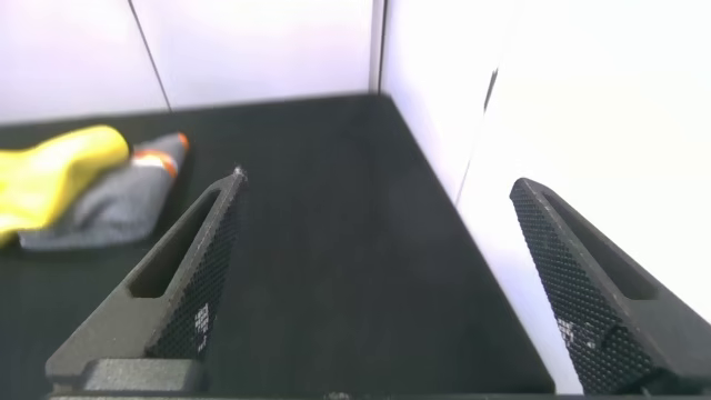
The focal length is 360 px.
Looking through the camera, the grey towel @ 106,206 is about forty-three centimetres away.
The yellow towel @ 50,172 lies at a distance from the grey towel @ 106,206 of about seven centimetres.
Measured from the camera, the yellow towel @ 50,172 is forty-two centimetres away.
